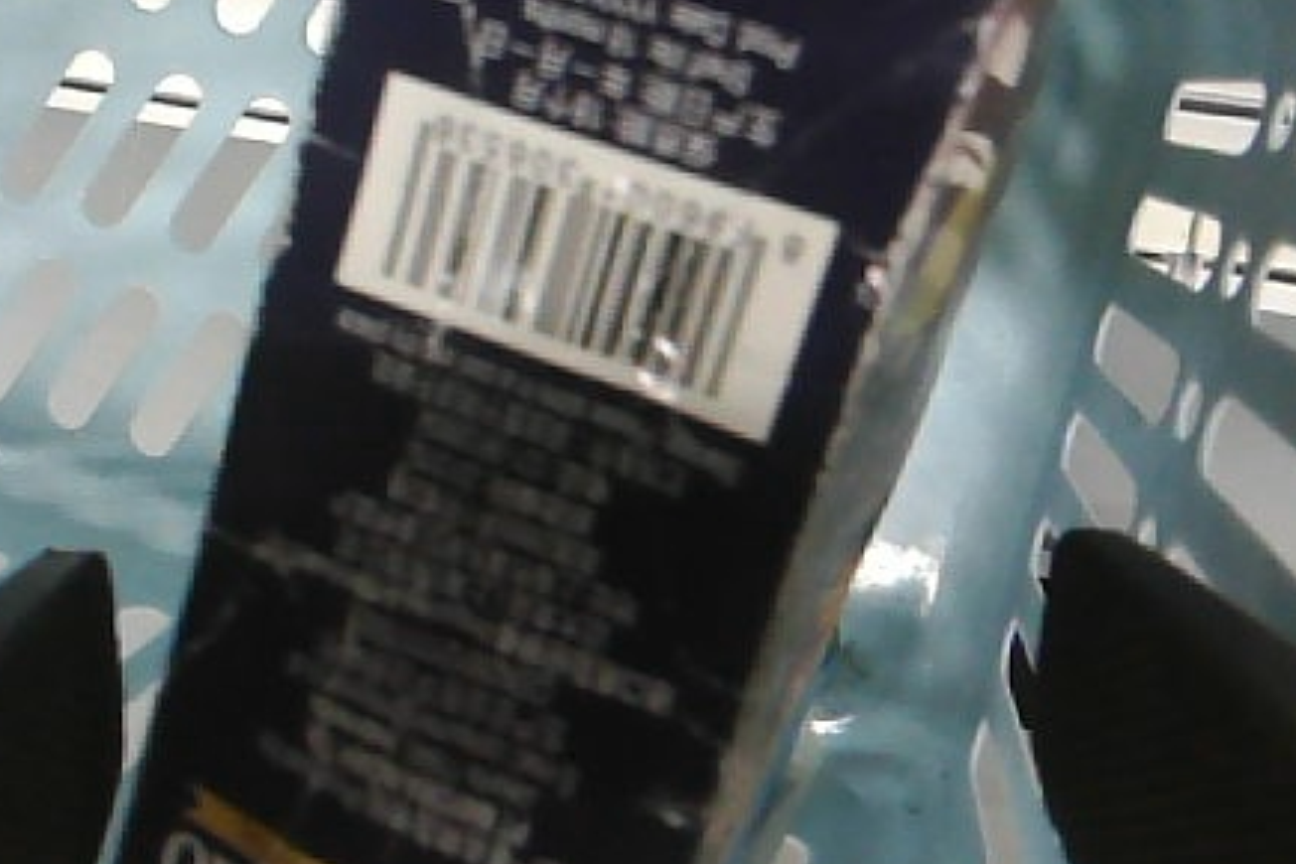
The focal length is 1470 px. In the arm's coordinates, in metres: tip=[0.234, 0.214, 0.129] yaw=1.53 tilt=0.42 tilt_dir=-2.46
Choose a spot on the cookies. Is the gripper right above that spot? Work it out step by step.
Cookies: pixel (606, 418)
Going straight down, the gripper lands at: (576, 648)
Gap right in the picture ≈ 0.007 m
Gap up in the picture ≈ 0.022 m
Picture right, in the arm's axes = (cos(yaw), sin(yaw)) = (cos(1.53), sin(1.53)) = (0.041, 0.999)
Picture up, in the arm's axes = (-sin(yaw), cos(yaw)) = (-0.999, 0.041)
Move = gap right × picture right + gap up × picture up = 0.007 × (0.041, 0.999) + 0.022 × (-0.999, 0.041) = (-0.022, 0.008) m
Target = tip + move = (0.234, 0.214) + (-0.022, 0.008) = (0.212, 0.222) m
Distance to move = √((-0.022)² + 0.008²) = 0.023 m
Lined up (within 0.02 m)? 0.023 ≥ 0.02, so no
